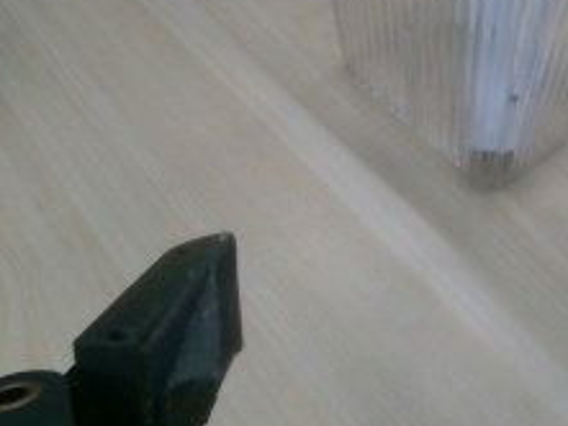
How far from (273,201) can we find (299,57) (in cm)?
8.3

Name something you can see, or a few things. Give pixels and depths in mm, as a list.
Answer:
- cup [415, 37]: 188 mm
- toothbrush handle [492, 62]: 160 mm

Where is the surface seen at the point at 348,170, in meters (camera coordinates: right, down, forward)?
(0.027, -0.017, 0.225)

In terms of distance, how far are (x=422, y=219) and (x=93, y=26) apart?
20.1 centimetres

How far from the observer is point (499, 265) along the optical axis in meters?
0.190

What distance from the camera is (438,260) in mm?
196

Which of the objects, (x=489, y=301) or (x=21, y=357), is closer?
(x=489, y=301)

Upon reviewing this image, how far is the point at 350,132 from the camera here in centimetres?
23.6

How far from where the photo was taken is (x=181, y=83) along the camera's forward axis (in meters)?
0.270

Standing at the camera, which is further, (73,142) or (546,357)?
(73,142)

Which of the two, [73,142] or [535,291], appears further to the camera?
[73,142]

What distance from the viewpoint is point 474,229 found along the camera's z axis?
0.656 feet

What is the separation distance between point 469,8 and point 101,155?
16.5cm

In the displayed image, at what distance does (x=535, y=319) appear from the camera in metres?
0.177

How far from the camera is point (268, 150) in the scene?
0.238 metres

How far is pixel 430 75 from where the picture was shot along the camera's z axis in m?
0.194

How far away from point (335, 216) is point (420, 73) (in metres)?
0.062

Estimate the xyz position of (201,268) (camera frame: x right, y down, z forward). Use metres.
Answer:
(-0.012, 0.008, 0.088)
